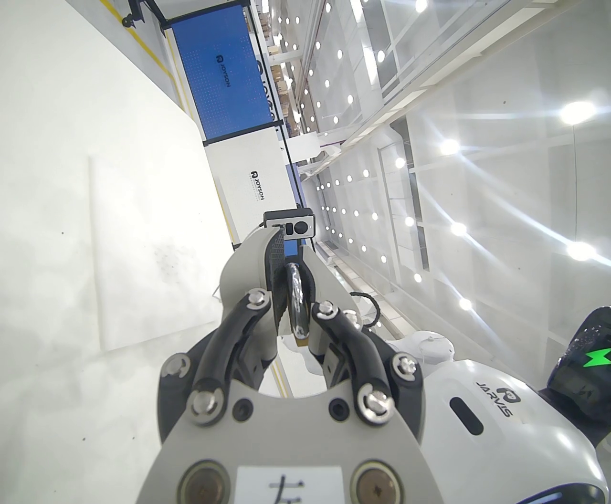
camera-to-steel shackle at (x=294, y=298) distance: 0.1 m.
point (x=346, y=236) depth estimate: 7.4 m.
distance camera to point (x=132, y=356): 0.2 m.
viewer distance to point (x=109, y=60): 0.3 m.
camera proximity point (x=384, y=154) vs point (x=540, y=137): Point (x=540, y=137).
